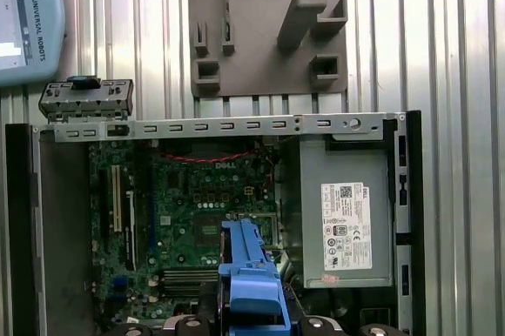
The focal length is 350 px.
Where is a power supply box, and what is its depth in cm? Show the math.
Location: (347, 225)
Opposite edges: (335, 150), (339, 286)
Apparent size = sqrt((339 - 335)**2 + (286 - 150)**2) = 136 px
Real size ~ 12.2 cm
Distance = focal length * real size / apparent size = 350 * 12.2 / 136 = 31.4 cm
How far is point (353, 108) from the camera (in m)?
0.46
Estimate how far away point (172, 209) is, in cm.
45.0
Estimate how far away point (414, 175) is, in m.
0.29
